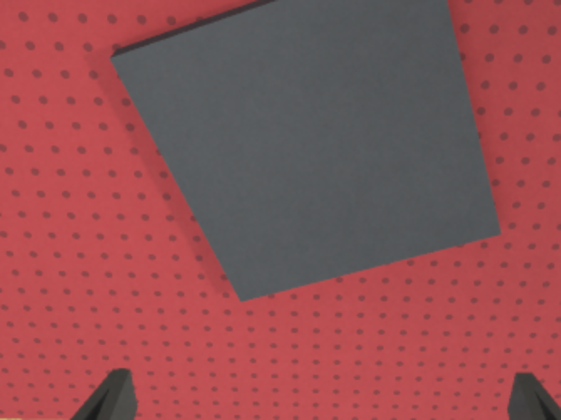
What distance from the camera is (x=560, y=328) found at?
0.27m

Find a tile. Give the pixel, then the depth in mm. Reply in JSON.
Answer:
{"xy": [320, 126], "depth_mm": 220}

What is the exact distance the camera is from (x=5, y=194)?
0.25 m

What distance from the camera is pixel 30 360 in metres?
0.30

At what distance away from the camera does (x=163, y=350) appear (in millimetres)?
289

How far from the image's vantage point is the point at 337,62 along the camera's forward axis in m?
0.21

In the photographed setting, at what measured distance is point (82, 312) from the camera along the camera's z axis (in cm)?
28.0

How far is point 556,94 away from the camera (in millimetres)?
216
